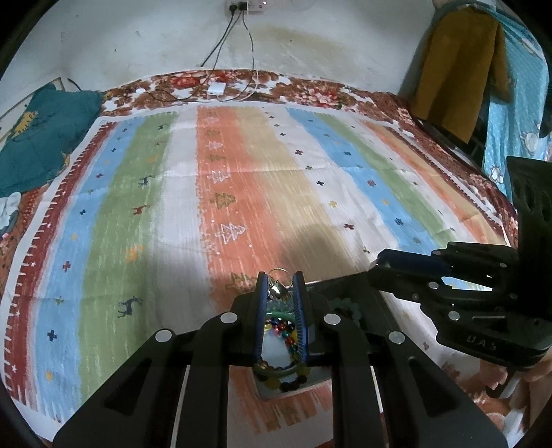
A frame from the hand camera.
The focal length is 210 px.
<question>At what distance from the camera does the spot at pixel (308,317) appear in inches?</question>
<answer>3.1in</answer>
<question>Tell me the distance from the camera to the dark jewelry tray. Give it in inches.</question>
<answer>8.8in</answer>
<question>For this image, is the camera closer to the striped cloth at (262,179) or not, when compared with the spot at pixel (204,252)?</question>
<answer>no</answer>
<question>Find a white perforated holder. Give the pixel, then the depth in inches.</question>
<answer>white perforated holder not visible</answer>
